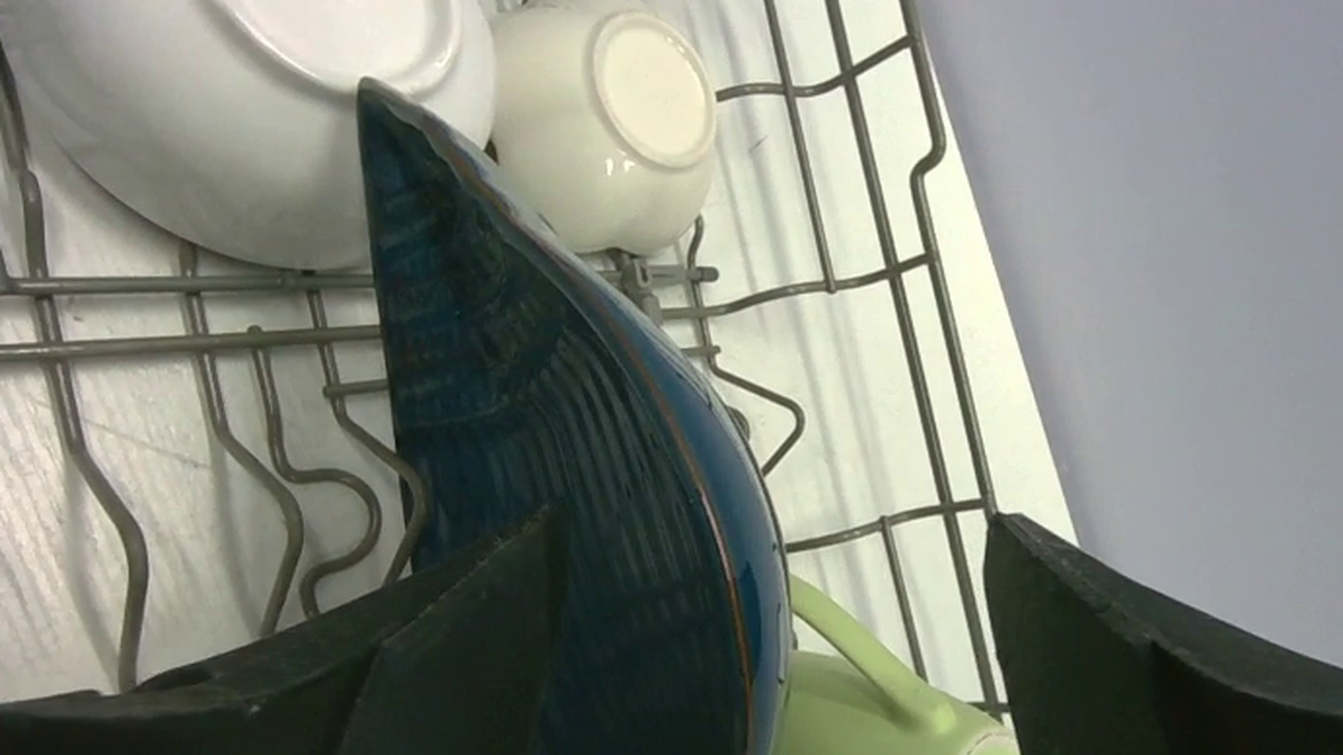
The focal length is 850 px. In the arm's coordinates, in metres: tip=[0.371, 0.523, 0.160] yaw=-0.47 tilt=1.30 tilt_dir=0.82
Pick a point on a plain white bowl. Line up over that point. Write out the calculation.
Plain white bowl: pixel (193, 65)
Going straight down, the gripper lands at: (427, 598)
Error right in the picture ~ -0.088 m
Error up in the picture ~ 0.100 m
Picture right, in the arm's axes = (cos(yaw), sin(yaw)) = (cos(-0.47), sin(-0.47)) = (0.892, -0.453)
Picture up, in the arm's axes = (-sin(yaw), cos(yaw)) = (0.453, 0.892)
Move = error right * picture right + error up * picture up = -0.088 * (0.892, -0.453) + 0.100 * (0.453, 0.892) = (-0.033, 0.129) m
New position = tip + move = (0.371, 0.523) + (-0.033, 0.129) = (0.338, 0.652) m
Distance to move = sqrt((-0.033)**2 + 0.129**2) = 0.133 m
Lined up already (within 0.02 m)? 0.133 >= 0.02, so no
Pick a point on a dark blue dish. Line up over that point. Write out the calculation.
Dark blue dish: pixel (553, 405)
Going straight down, the gripper lands at: (427, 598)
Error right in the picture ~ -0.027 m (measured parallel to the ground, though from here the point appears right of the landing spot)
Error up in the picture ~ 0.024 m
Picture right, in the arm's axes = (cos(yaw), sin(yaw)) = (cos(-0.47), sin(-0.47)) = (0.892, -0.453)
Picture up, in the arm's axes = (-sin(yaw), cos(yaw)) = (0.453, 0.892)
Move = error right * picture right + error up * picture up = -0.027 * (0.892, -0.453) + 0.024 * (0.453, 0.892) = (-0.013, 0.034) m
New position = tip + move = (0.371, 0.523) + (-0.013, 0.034) = (0.358, 0.557) m
Distance to move = sqrt((-0.013)**2 + 0.034**2) = 0.036 m
Lined up already (within 0.02 m)? 0.036 >= 0.02, so no
